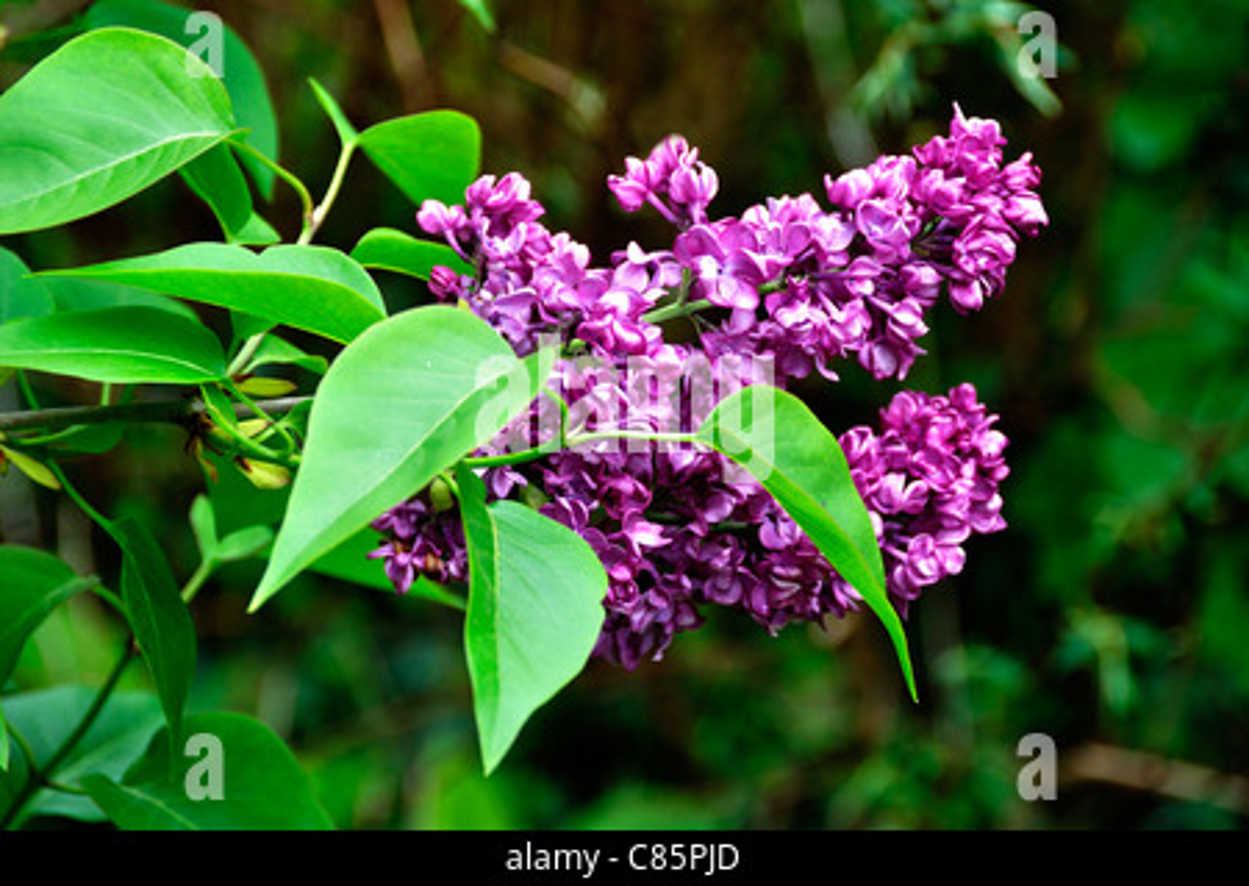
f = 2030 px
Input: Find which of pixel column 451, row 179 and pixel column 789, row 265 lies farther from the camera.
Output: pixel column 451, row 179
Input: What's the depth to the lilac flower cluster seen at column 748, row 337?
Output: 48.2cm
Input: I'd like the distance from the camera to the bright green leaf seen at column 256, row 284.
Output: 44.6cm
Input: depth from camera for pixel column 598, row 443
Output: 47.1cm
